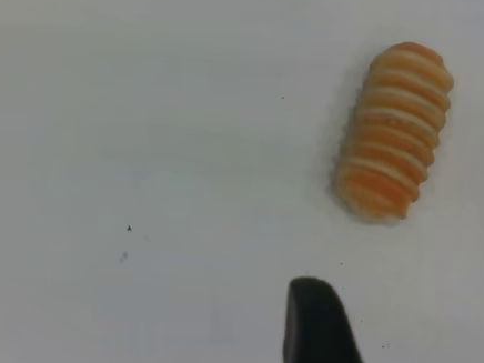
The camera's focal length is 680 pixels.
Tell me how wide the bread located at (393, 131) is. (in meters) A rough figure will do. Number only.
0.06
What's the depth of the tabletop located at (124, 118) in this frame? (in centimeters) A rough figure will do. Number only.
54
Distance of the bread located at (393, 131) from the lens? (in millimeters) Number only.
479
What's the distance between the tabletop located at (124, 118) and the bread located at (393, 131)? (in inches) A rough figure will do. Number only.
8
